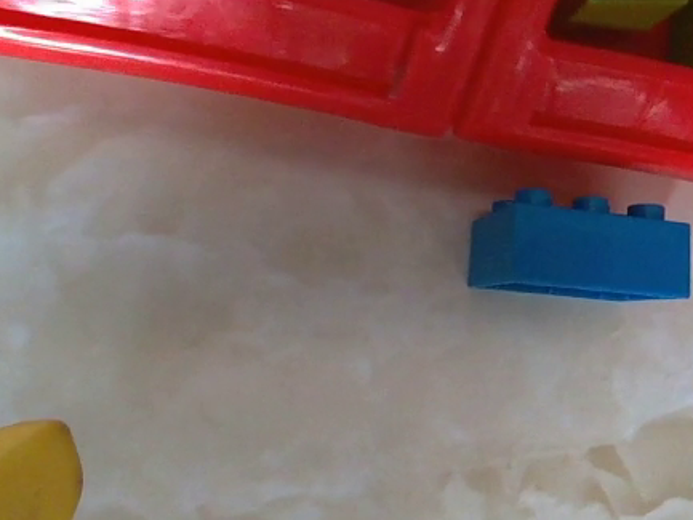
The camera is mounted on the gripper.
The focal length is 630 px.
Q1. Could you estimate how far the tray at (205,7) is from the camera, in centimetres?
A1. 13.2

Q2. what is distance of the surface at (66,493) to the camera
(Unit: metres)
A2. 0.096

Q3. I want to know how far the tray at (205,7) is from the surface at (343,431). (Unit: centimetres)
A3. 10.9

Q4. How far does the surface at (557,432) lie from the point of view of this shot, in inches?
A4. 6.9

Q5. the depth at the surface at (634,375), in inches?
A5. 7.1

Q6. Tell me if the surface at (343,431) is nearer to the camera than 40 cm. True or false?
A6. True.

